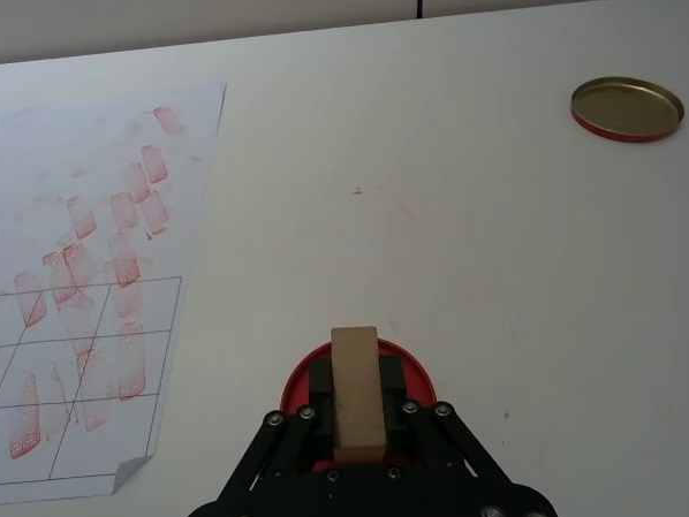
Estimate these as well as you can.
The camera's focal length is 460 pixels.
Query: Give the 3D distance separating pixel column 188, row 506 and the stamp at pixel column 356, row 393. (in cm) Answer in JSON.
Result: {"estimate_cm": 8.5}
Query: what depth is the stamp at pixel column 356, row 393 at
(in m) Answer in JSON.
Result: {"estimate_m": 0.158}
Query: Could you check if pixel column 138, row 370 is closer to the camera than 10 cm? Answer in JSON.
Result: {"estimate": false}
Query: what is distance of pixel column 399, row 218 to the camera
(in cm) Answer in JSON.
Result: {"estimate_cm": 26.3}
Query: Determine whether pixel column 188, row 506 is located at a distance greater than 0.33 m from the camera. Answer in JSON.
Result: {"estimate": false}
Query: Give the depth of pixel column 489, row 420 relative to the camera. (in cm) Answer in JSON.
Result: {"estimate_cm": 18.7}
